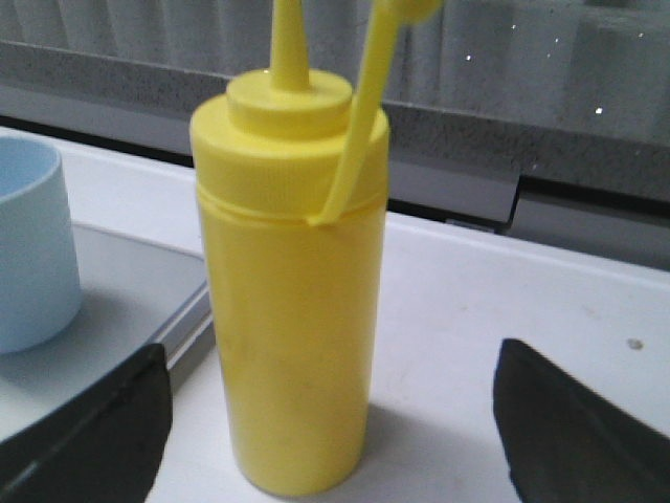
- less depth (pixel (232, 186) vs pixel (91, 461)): pixel (91, 461)
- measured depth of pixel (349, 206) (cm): 14.5
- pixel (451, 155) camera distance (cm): 38.6
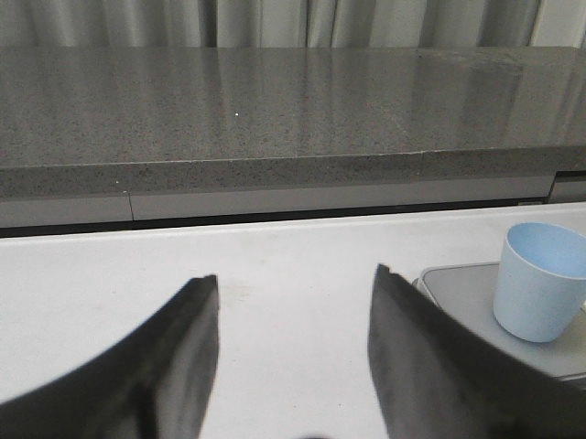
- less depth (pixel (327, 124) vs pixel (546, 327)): pixel (546, 327)
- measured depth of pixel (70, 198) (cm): 55.1
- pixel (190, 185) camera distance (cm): 55.6
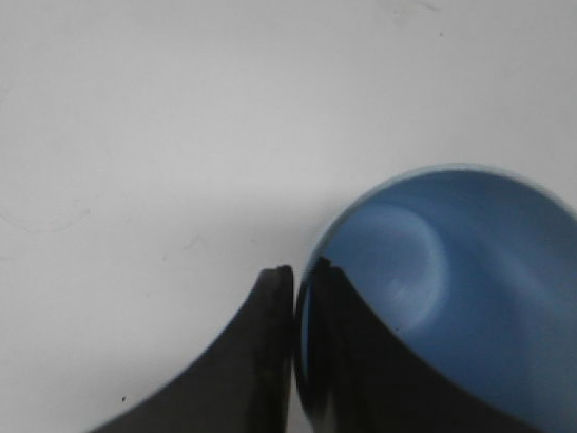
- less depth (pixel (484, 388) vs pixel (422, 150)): pixel (484, 388)
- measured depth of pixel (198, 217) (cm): 20.2
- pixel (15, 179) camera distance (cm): 20.4
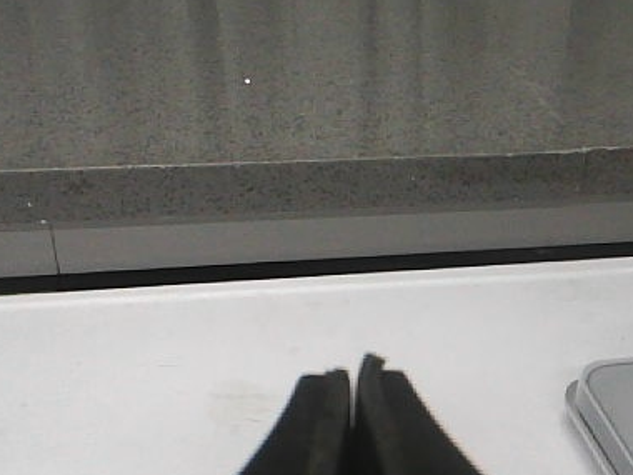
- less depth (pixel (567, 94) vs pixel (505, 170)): pixel (505, 170)
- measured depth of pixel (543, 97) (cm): 66.0
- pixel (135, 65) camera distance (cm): 70.9
